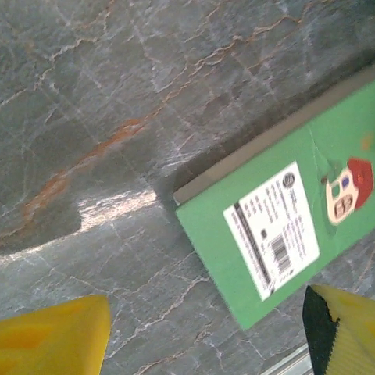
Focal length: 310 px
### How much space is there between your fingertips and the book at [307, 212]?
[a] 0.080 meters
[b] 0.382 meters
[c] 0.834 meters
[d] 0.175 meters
a

